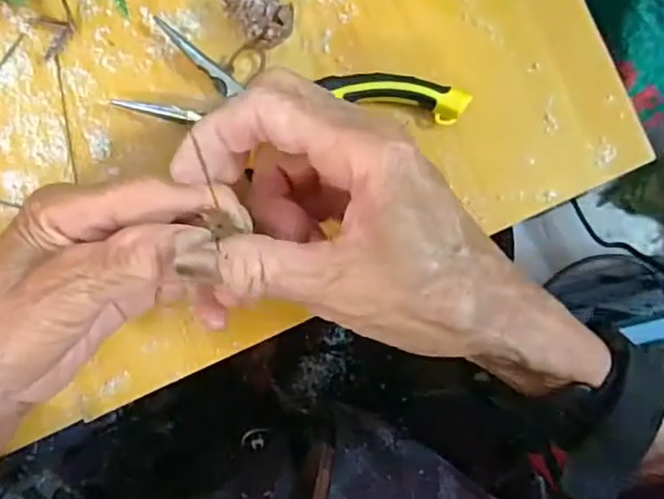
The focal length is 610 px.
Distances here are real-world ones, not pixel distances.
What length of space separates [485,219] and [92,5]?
210mm

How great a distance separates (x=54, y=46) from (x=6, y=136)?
4.7 centimetres

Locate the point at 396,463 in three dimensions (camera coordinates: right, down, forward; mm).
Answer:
(30, 101, 296)

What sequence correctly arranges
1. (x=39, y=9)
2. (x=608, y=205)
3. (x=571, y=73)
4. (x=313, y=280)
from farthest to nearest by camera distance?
(x=608, y=205) > (x=571, y=73) > (x=39, y=9) > (x=313, y=280)

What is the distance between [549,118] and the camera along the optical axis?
11.78 inches

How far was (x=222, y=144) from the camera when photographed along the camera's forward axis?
21.3cm

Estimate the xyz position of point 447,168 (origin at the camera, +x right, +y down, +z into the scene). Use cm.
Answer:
(5.4, -3.9, 29.7)

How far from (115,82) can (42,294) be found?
12.0 centimetres

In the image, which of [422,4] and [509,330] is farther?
[422,4]

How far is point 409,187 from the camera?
20.1 cm

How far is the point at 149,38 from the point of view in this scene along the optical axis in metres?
0.277

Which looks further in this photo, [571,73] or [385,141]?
[571,73]

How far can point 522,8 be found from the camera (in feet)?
0.978

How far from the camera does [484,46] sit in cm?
29.8

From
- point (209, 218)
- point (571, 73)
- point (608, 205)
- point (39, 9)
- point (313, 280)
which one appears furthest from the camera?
point (608, 205)

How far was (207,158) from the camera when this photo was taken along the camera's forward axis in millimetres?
212

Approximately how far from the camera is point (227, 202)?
22.6 cm

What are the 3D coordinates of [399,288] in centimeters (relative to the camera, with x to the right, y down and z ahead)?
(2.1, 1.2, 19.9)

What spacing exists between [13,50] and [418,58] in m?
0.189

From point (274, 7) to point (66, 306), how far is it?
15.3 cm

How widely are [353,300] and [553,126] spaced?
158 mm

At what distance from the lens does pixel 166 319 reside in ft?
0.917
